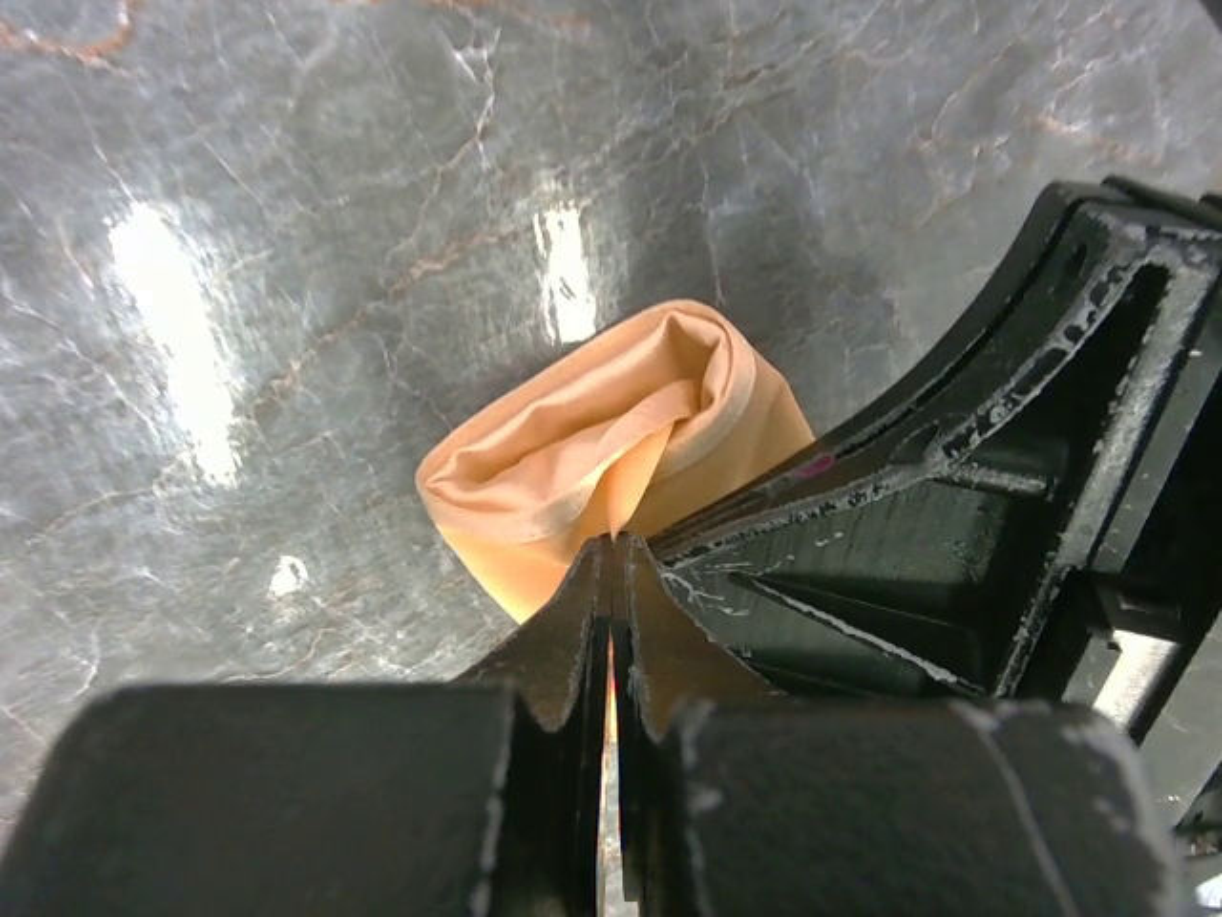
Looking through the camera, the cloth is about 158 millimetres away.
The object referred to as the cloth is roughly 77 millimetres long.
The estimated width of the cloth is 43 millimetres.
